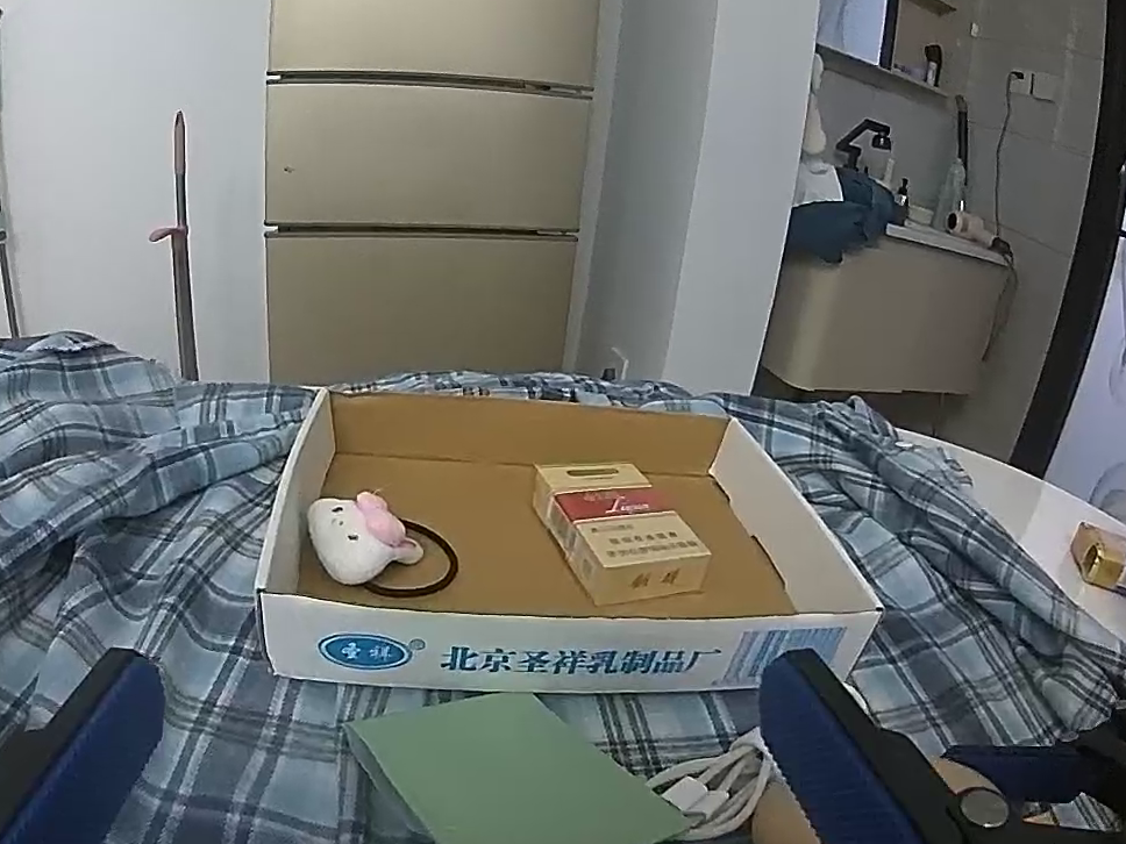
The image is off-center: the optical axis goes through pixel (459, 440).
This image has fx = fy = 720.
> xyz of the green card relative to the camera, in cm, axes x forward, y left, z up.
19.4, -1.2, -10.1
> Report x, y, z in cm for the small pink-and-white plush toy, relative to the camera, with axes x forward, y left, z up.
29.5, 4.5, -3.7
